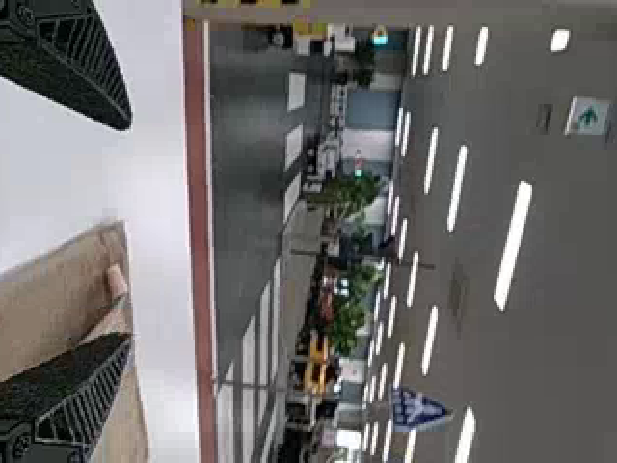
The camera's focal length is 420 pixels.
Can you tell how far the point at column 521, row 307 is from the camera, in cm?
around 390.4 cm
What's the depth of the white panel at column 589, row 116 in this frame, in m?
around 2.728 m
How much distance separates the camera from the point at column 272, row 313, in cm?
around 641.0 cm
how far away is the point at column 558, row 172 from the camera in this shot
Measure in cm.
around 342.9 cm
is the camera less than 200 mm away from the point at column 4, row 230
nope
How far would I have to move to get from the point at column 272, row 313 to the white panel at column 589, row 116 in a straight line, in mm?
around 4810 mm
